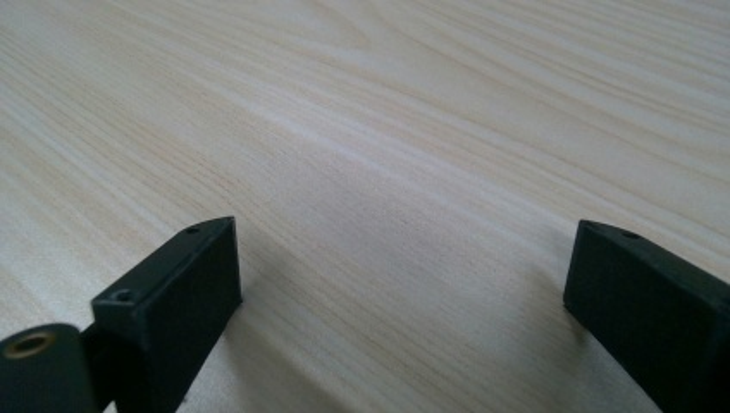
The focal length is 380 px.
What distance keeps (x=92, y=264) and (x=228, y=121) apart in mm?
60

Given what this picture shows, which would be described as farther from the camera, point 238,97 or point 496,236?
point 238,97

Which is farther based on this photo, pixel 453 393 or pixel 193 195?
pixel 193 195

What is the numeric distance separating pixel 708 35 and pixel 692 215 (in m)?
0.090

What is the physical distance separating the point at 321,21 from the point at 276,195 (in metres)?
0.083

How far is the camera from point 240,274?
105mm

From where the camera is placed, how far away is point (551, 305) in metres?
0.099

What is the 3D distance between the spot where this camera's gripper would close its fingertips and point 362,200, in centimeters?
1.3

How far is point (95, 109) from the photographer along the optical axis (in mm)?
132

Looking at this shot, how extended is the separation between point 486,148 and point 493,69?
3.8 cm

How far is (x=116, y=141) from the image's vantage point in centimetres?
12.5

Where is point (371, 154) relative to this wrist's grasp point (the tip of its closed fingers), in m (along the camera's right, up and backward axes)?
(-0.007, 0.024, -0.010)

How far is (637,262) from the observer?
0.066 metres

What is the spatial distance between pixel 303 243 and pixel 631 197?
0.101 metres

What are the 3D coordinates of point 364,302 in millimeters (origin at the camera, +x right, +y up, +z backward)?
(0, -26, -100)

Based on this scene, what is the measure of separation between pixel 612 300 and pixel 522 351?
0.030 meters

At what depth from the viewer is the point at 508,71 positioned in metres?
0.140

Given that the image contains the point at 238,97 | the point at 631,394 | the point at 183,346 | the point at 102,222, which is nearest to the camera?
the point at 183,346

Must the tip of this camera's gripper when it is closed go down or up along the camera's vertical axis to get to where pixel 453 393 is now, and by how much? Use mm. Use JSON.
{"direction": "down", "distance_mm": 39}

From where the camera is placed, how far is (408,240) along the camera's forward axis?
0.109 m

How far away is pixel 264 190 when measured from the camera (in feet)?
0.383

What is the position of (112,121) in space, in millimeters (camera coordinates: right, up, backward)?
(-88, 30, -130)

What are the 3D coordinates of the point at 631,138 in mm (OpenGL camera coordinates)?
(90, 23, -125)

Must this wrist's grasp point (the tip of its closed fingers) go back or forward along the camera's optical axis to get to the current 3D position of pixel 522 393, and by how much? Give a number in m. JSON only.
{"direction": "back", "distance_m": 0.023}

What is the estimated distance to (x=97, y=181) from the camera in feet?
0.388

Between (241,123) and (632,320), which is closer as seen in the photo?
(632,320)

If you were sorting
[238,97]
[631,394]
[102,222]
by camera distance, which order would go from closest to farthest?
[631,394], [102,222], [238,97]
